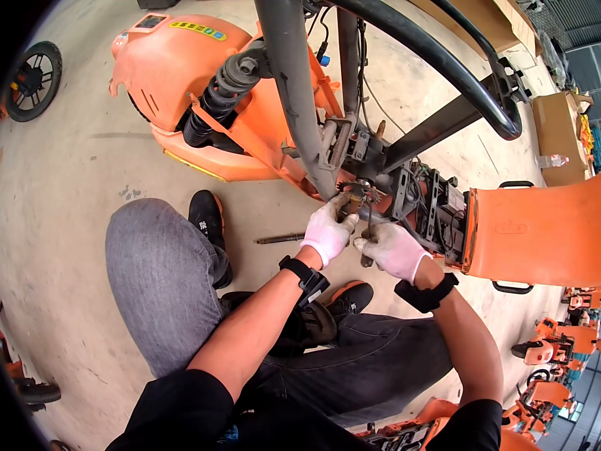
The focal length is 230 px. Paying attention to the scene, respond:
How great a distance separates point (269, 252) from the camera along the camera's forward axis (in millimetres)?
632

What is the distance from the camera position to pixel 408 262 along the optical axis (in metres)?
0.277

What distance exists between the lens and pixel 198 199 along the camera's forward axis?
0.542m

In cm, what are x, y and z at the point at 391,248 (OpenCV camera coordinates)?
(12.4, 3.2, 29.9)

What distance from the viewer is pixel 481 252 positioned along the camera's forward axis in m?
0.475

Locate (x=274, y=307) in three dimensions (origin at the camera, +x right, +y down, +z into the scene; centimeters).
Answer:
(-3.7, 11.0, 30.0)

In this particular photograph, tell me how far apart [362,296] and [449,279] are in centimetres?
41.1

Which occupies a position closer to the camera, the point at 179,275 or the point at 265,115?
the point at 179,275

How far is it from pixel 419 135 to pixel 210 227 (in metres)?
0.483

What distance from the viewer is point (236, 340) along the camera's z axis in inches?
10.18

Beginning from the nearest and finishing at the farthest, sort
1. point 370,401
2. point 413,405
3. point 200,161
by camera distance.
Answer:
point 370,401, point 200,161, point 413,405

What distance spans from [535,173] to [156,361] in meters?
1.998

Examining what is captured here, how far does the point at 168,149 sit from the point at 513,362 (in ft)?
8.119

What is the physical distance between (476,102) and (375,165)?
30.2cm

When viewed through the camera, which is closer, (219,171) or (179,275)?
(179,275)

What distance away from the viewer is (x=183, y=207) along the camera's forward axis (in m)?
0.567

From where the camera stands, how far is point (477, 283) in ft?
2.697

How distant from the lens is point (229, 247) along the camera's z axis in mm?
614

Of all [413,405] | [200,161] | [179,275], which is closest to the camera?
[179,275]

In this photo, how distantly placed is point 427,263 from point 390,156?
0.215 m

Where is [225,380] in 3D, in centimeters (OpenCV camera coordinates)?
(-9.5, 17.8, 21.9)

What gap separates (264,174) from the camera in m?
0.380

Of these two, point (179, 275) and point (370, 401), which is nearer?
point (179, 275)
